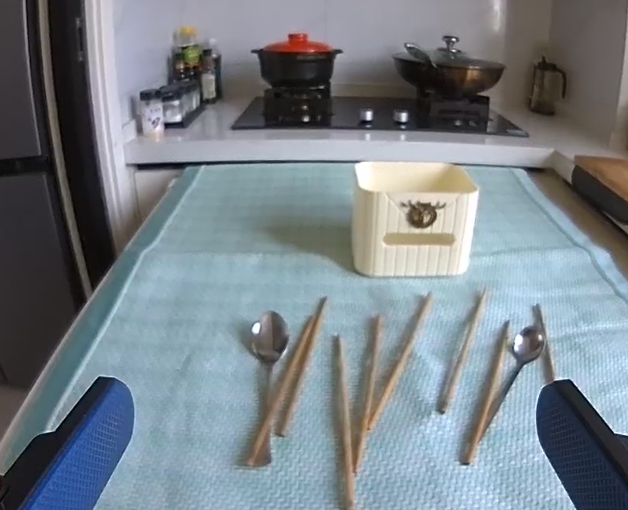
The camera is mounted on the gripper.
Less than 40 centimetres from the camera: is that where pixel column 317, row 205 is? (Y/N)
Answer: N
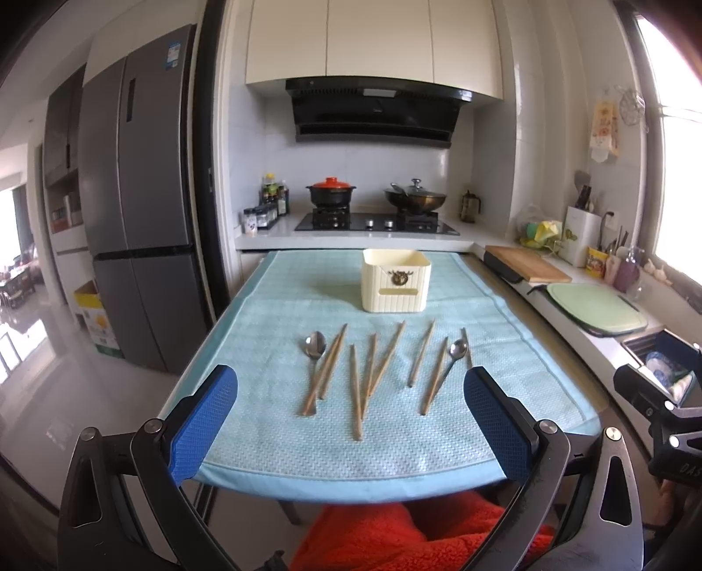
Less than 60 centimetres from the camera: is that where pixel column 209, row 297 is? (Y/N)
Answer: N
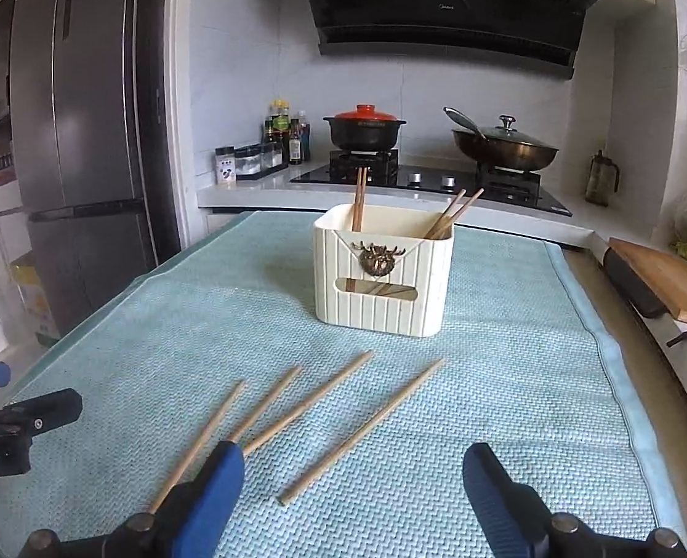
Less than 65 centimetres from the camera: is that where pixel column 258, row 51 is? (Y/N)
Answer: N
